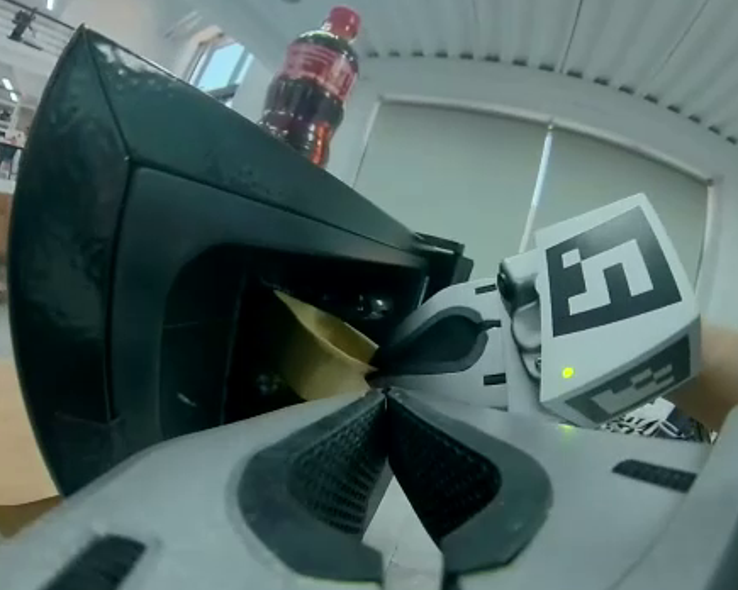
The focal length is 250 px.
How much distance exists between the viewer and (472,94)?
177.2 cm

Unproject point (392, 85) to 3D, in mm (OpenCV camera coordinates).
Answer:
(228, -2061, 2035)

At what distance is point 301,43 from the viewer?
0.129 metres

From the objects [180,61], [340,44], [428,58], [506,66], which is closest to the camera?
[340,44]

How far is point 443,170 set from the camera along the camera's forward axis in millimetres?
2099

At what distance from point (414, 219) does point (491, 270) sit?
81.7 centimetres

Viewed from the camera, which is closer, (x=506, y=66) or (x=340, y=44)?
(x=340, y=44)

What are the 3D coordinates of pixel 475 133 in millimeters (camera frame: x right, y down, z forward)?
(976, -1454, 1940)

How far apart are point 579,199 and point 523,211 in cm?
50.8

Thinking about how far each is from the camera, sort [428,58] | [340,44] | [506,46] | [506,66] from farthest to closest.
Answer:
[428,58]
[506,66]
[506,46]
[340,44]

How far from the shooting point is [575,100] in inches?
54.02

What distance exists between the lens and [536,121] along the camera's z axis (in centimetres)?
171.1

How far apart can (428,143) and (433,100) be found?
1.484 feet

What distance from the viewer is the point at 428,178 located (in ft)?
7.102

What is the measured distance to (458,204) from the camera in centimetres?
208.7

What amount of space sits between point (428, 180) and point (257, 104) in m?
2.549

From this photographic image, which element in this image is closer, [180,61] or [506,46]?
[506,46]

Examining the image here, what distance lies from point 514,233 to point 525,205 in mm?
252

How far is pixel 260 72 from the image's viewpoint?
2619 millimetres

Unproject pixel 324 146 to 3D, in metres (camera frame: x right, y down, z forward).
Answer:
(-0.032, -0.105, 0.162)

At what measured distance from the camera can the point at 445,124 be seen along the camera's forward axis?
203.6cm

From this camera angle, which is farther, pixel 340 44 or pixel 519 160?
pixel 519 160

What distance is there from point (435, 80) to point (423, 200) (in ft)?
3.788
